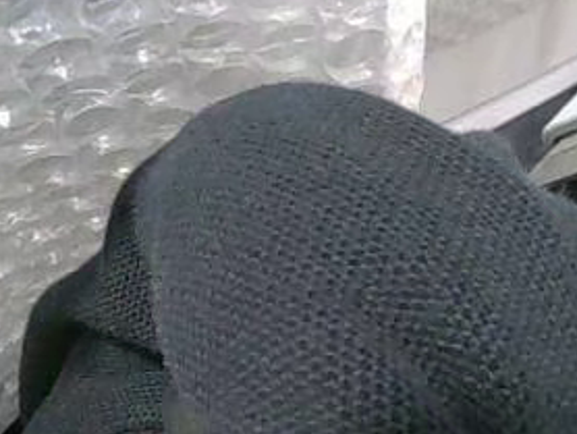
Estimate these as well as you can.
Q: Now find how far the black garment at (x=420, y=410) is from the surface at (x=341, y=5). [centimetres]
A: around 6.8 centimeters
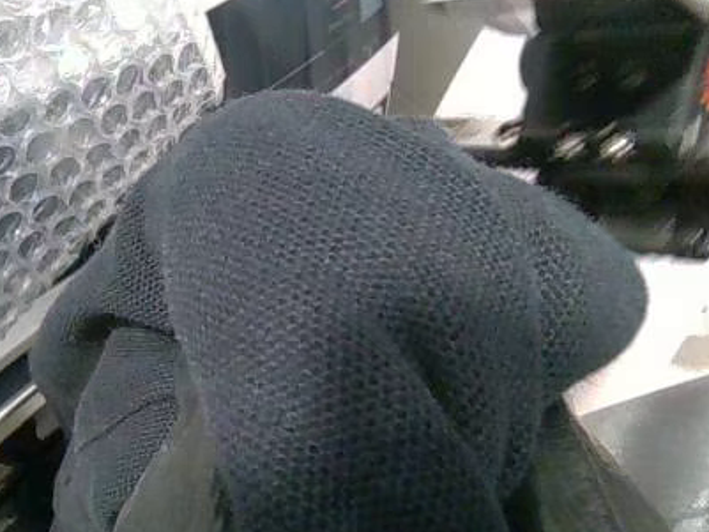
Q: Now find how far the surface at (x=126, y=257) is from the surface at (x=317, y=69). [centimetres]
A: around 34.4 centimeters
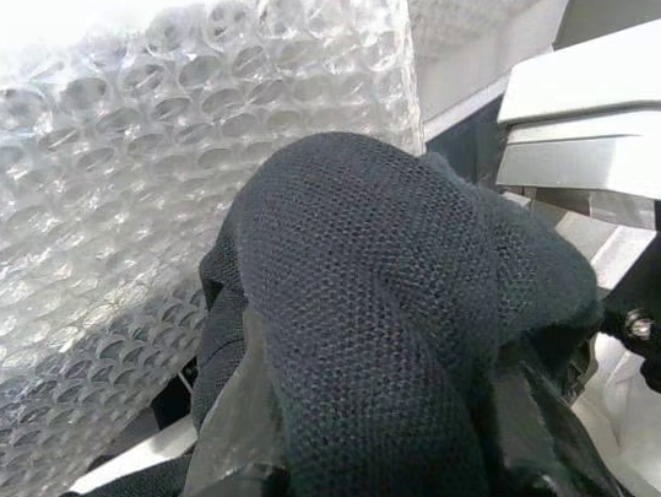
Q: Now find how far the surface at (x=545, y=244) is from the black knitted garment at (x=384, y=285). [centimetres]
A: around 3.0 centimeters
